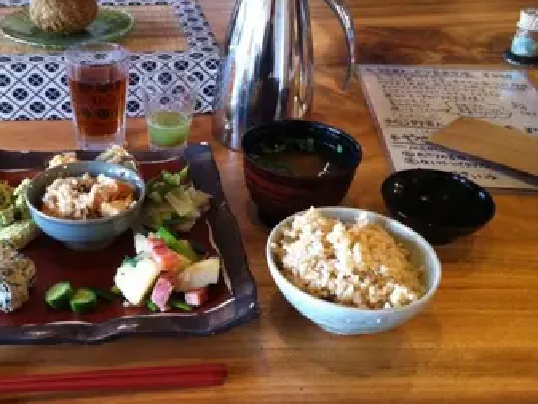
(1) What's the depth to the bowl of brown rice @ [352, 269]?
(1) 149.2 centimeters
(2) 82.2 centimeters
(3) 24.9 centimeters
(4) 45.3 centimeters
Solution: (2) 82.2 centimeters
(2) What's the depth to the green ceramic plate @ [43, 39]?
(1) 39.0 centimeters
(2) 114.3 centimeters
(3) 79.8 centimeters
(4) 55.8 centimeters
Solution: (2) 114.3 centimeters
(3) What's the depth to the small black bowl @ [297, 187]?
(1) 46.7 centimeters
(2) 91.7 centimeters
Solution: (2) 91.7 centimeters
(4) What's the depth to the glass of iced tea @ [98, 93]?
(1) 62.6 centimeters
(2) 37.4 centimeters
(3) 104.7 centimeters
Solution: (3) 104.7 centimeters
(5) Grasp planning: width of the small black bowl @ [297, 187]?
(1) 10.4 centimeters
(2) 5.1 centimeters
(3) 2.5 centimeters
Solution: (1) 10.4 centimeters
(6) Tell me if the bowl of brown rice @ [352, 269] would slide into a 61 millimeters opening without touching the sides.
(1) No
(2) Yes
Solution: (1) No
